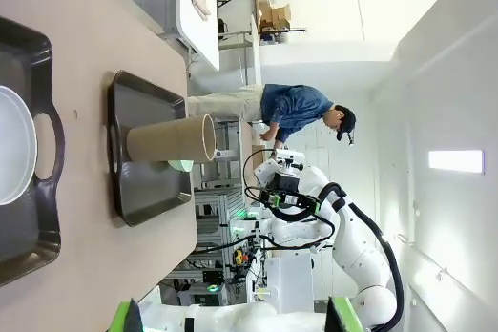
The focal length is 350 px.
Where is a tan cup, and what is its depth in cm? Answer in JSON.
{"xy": [187, 138], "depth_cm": 59.3}
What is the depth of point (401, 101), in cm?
407.3
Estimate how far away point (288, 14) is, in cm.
364.9
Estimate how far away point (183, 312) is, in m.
0.920
